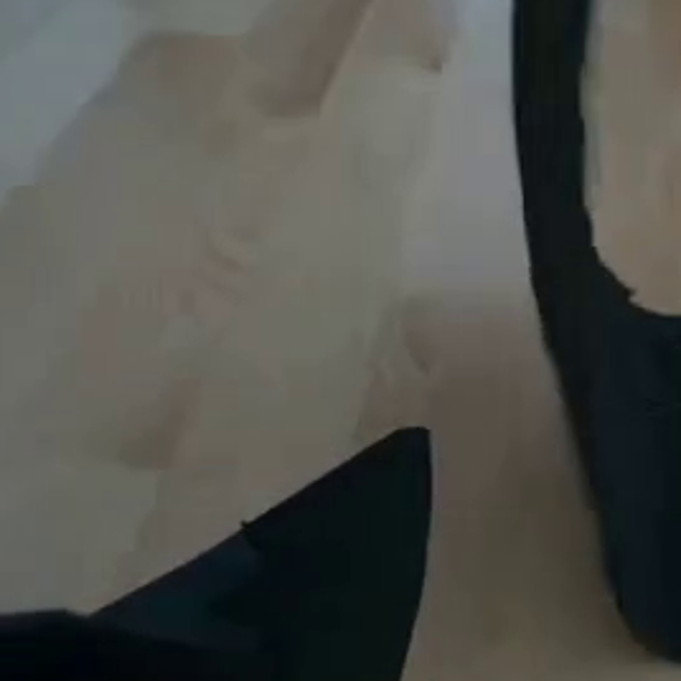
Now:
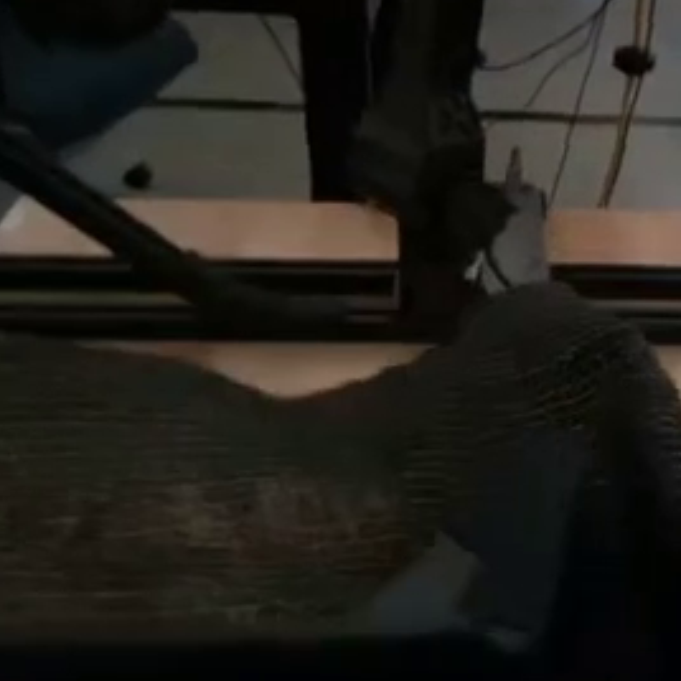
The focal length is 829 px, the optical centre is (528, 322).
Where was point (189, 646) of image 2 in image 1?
on the gripper
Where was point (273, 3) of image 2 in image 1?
out of view
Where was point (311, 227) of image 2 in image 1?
out of view
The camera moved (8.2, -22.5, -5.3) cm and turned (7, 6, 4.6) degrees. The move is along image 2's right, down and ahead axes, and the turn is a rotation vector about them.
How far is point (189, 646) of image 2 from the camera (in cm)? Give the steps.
In image 1: it moves with the camera, so can't triangulate
Depth by eye ≈ 3.5 cm
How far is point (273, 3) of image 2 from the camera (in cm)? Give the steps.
In image 1: out of view, so can't triangulate
Depth by eye ≈ 85.2 cm
